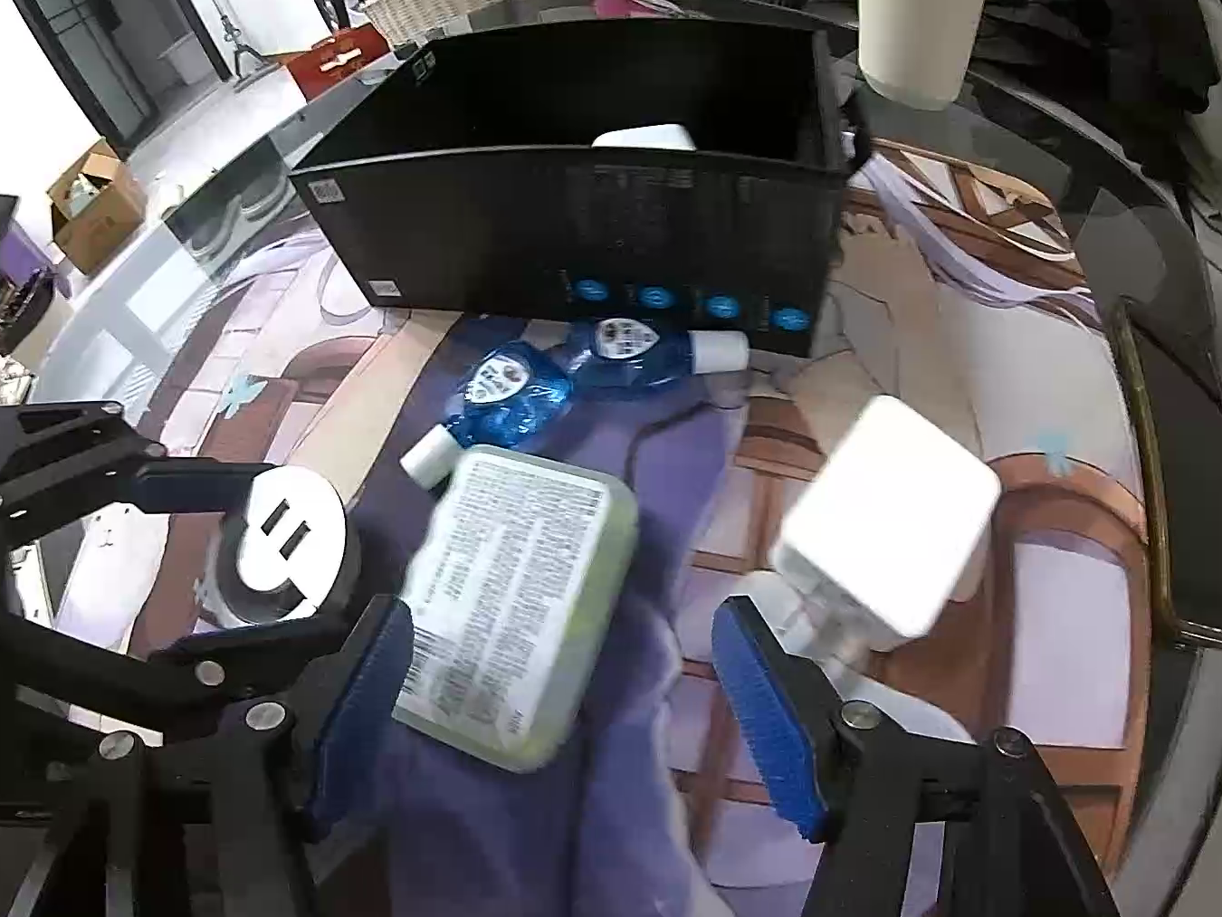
lens-to-case distance ... 0.13m
gripper opening for the case ... 0.05m
distance between the case seen at (x=520, y=602) and the table mat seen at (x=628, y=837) ... 0.07m
